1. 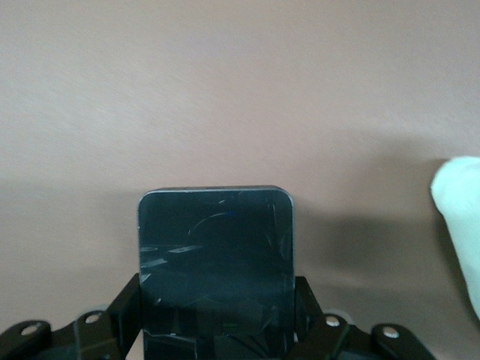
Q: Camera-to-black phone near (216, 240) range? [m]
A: Approx. 0.135 meters
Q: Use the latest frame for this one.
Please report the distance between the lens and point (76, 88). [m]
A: Approx. 0.166 meters
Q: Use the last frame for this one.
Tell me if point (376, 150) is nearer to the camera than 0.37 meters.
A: Yes
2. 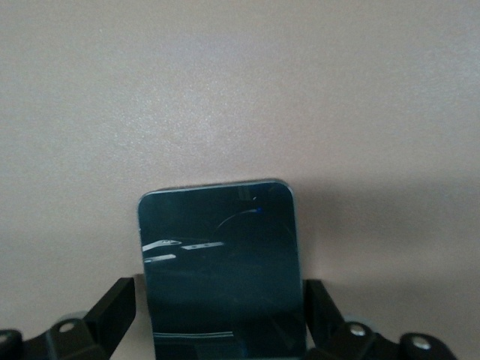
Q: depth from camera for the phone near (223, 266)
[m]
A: Approx. 0.133 meters
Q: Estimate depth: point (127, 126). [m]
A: Approx. 0.148 meters
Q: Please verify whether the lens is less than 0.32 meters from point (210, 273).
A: Yes
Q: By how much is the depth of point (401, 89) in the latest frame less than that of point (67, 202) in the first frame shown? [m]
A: 0.033 meters
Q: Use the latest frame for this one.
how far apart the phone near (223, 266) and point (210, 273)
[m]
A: Approx. 0.007 meters
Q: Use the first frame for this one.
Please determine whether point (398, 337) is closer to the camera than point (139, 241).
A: Yes
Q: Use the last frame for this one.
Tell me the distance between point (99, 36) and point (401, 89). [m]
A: Approx. 0.151 meters
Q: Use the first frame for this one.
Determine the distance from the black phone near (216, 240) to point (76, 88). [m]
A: Approx. 0.120 meters
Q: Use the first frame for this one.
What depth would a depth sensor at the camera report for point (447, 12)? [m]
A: Approx. 0.173 meters
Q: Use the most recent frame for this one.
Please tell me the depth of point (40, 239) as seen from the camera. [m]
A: Approx. 0.155 meters
